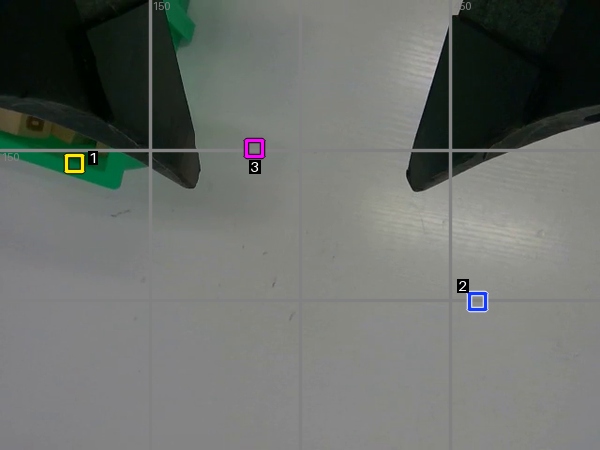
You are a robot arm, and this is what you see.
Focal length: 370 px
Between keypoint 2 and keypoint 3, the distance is 24.3 centimetres.
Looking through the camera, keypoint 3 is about 30.8 centimetres away.
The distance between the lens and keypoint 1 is 23.5 centimetres.
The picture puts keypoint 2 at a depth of 33.3 centimetres.
